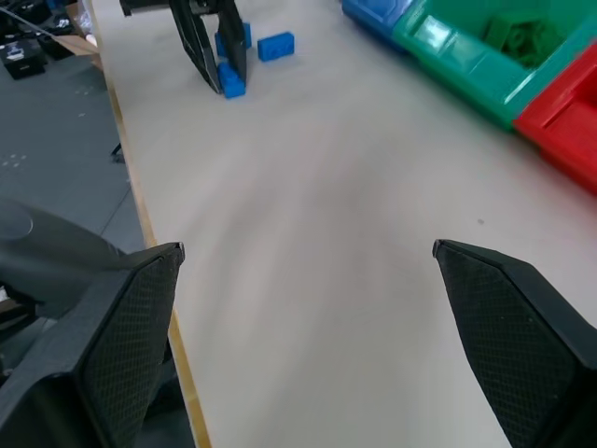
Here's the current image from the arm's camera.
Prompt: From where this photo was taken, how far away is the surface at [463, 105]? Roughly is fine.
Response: Roughly 26 cm.

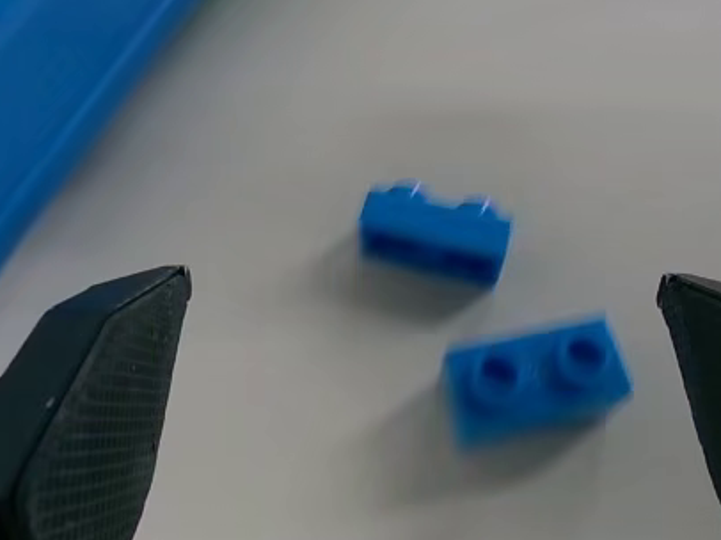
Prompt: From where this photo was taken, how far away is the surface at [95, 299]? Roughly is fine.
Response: Roughly 8 cm.

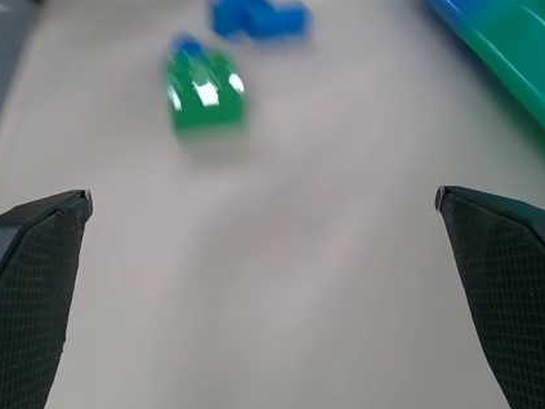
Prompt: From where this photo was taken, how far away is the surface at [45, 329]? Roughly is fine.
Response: Roughly 8 cm.

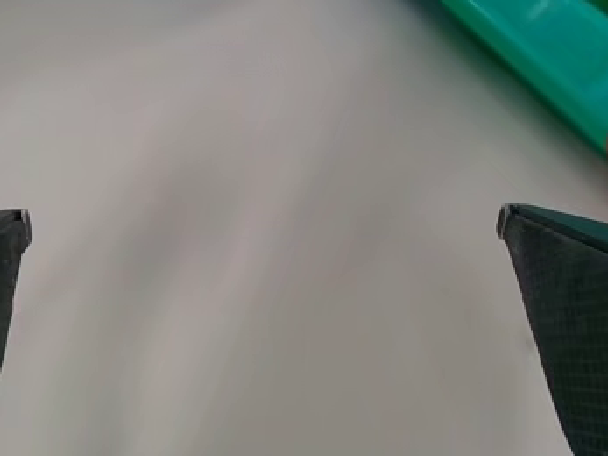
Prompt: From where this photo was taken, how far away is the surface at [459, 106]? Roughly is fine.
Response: Roughly 24 cm.

